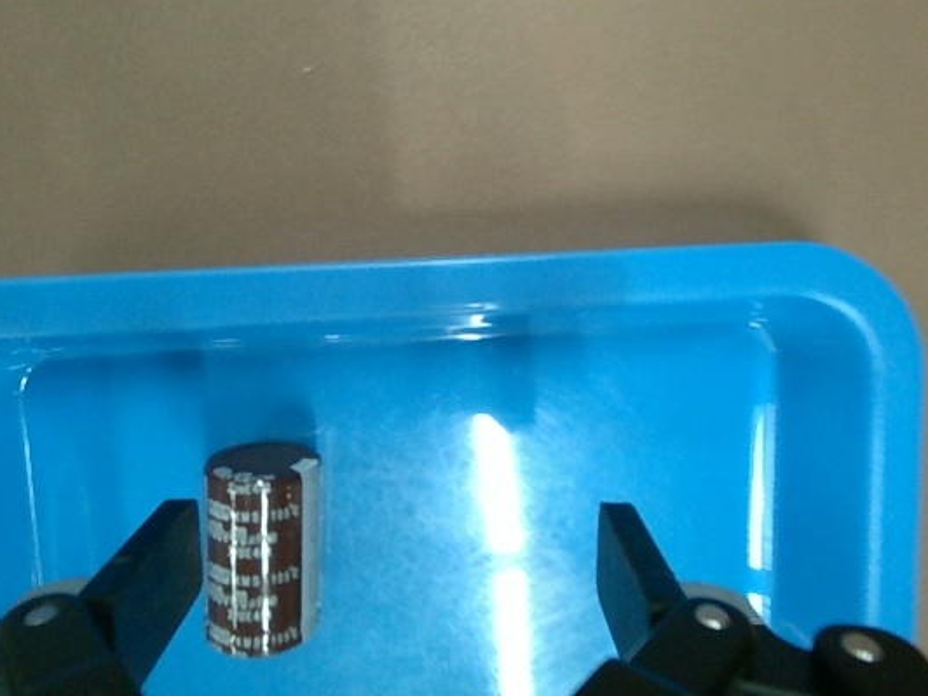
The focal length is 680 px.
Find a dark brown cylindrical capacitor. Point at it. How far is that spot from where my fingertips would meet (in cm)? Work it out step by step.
Where the fingertips would meet: at (399, 540), depth ≈ 16.4 cm
Dark brown cylindrical capacitor: at (264, 485), depth ≈ 16.5 cm
Forward = object depth − fingertip depth = 16.5 − 16.4 = 0.1 cm
Right of the fingertips ≈ -3.3 cm
Down from the fingertips ≈ -1.3 cm
Straight-line distance = √(forward² + right² + down²) = √(0.1² + (-3.3)² + (-1.3)²) = 3.5 cm
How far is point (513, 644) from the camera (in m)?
0.203
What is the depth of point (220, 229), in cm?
18.6
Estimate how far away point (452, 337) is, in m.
0.191
